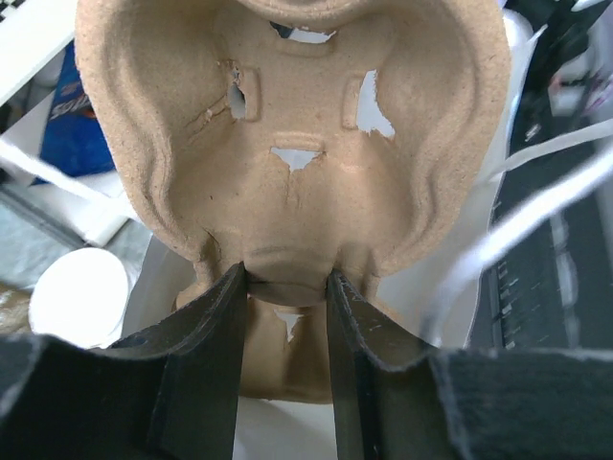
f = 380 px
How far off is pixel (214, 99) from whoever took this picture? No need to be exact. Reply in plain English.

Its depth is about 12 centimetres.

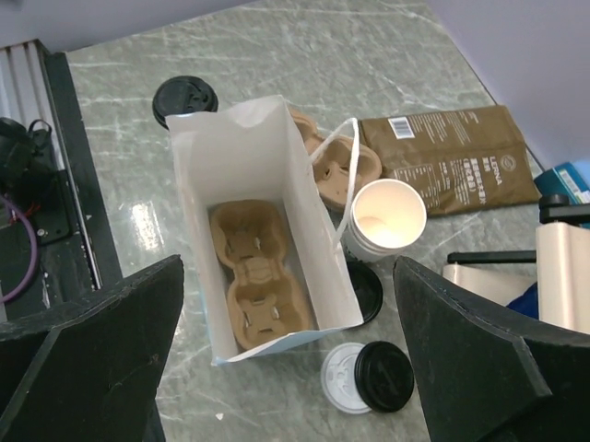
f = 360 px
How far off is pixel (351, 50) from whoever took this picture? No need to be exact. Reply in plain English.

Its depth is about 69 centimetres.

